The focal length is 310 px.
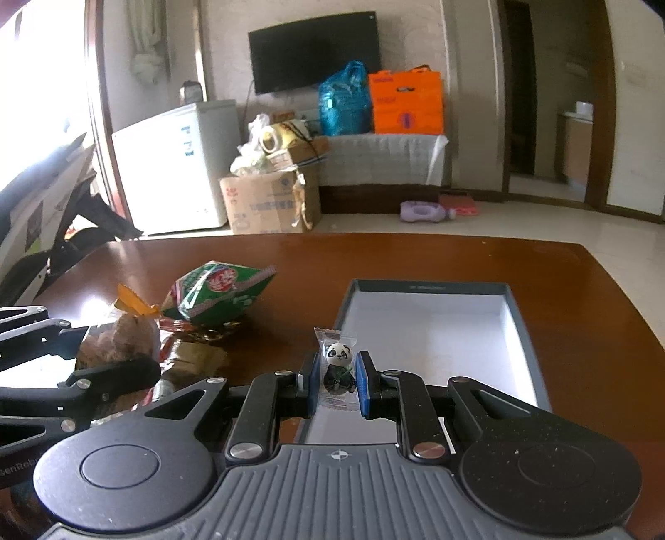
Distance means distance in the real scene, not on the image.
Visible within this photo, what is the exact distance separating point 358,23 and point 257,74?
840 mm

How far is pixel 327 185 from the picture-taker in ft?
6.31

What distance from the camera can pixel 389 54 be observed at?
67.42 inches

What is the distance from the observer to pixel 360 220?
1862 millimetres

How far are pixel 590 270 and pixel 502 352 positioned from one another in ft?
0.92

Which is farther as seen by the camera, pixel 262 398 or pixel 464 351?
pixel 464 351

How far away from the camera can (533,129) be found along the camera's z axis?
2.71 meters

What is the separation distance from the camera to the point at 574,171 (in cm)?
240.3

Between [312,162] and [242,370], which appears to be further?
[312,162]

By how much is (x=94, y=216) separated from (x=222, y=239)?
41.79 inches

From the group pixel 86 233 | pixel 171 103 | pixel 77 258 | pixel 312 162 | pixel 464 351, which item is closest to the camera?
pixel 464 351

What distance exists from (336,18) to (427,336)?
2249mm

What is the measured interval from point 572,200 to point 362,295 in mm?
2832

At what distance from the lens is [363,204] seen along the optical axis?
1.95m

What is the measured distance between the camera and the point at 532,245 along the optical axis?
0.47m

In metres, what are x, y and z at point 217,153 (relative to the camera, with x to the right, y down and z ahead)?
(-0.829, -0.873, 1.847)

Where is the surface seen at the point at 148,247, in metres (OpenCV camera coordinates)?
(-0.443, -0.080, 0.614)

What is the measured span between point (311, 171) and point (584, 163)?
2.70 meters

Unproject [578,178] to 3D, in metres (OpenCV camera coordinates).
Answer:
(2.455, -1.071, 2.336)

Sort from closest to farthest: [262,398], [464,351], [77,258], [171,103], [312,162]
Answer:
[262,398], [464,351], [77,258], [312,162], [171,103]

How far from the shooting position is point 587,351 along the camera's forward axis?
0.822 ft

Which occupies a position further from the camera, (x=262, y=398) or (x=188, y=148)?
(x=188, y=148)

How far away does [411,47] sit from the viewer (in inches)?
64.99
